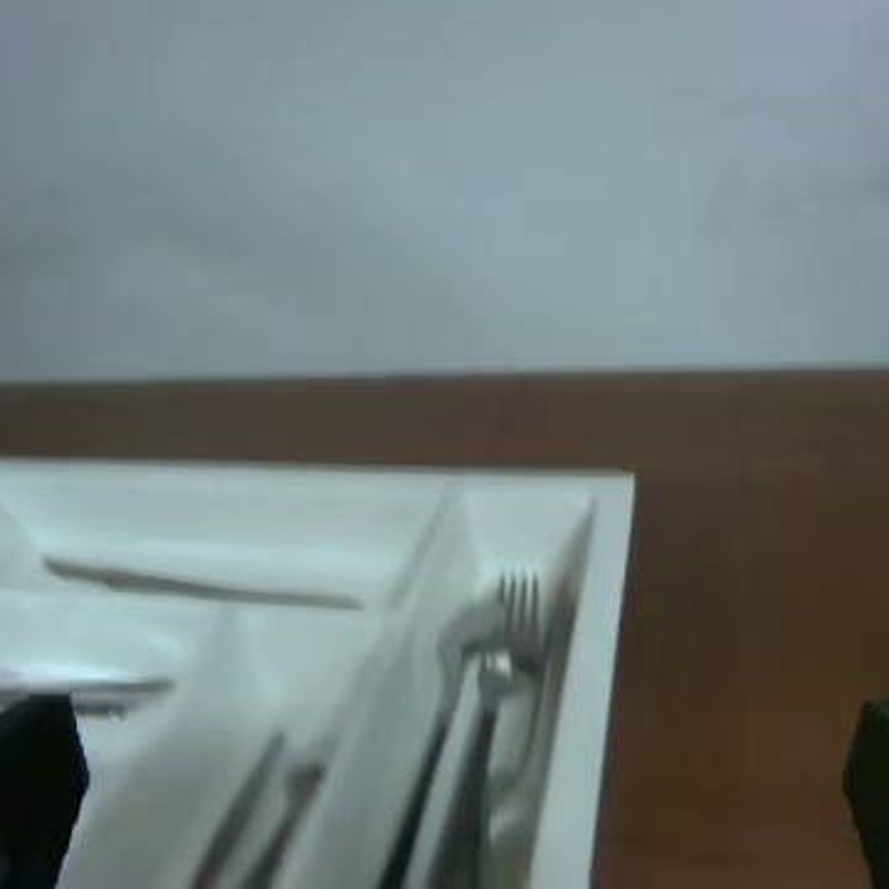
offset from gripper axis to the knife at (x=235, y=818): left by 9.2 centimetres, down by 20.5 centimetres
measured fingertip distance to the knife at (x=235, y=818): 27.6 centimetres
